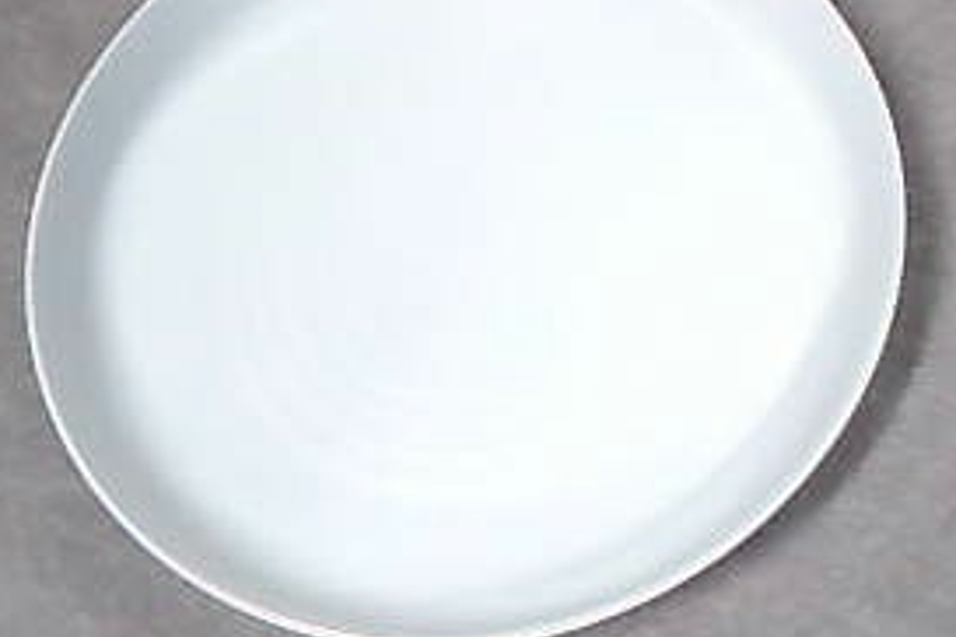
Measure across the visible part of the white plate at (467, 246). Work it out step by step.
Real span ≈ 18.5 cm
Edges: (29, 253), (901, 253)
Apparent span = 901 − 29 = 872 px
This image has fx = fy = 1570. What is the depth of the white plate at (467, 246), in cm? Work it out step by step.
Depth = focal length × real span ÷ apparent span = 1570 × 18.5 ÷ 872 = 33.3 cm
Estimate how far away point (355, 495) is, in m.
0.330
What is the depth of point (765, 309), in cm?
33.1
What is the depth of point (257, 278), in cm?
35.2
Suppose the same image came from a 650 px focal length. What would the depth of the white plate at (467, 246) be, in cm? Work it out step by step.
Depth = focal length × real span ÷ apparent span = 650 × 18.5 ÷ 872 = 13.8 cm
